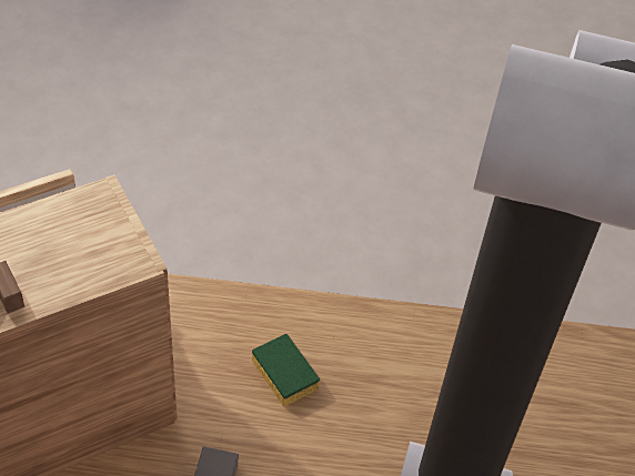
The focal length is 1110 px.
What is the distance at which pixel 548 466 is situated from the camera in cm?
142.6

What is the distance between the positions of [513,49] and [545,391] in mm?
808

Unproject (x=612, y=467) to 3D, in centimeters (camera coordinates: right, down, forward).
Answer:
(38.0, 29.6, 143.1)

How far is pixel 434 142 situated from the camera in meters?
2.962

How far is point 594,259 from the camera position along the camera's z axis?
2.737 m

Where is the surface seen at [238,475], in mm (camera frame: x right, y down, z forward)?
(-100, 298, 1390)

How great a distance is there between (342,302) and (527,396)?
582mm

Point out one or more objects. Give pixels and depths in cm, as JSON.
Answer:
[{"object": "block", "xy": [215, 472], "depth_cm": 135.9}]

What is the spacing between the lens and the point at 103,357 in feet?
4.096

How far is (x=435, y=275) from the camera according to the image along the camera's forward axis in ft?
8.767

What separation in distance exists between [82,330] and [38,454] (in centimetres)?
22.5

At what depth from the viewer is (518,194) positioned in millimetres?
790

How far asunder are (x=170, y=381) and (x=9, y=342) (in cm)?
25.9

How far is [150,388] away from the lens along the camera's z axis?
1.344 m

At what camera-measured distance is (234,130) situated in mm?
2944

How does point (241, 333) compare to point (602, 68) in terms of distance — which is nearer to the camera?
point (602, 68)
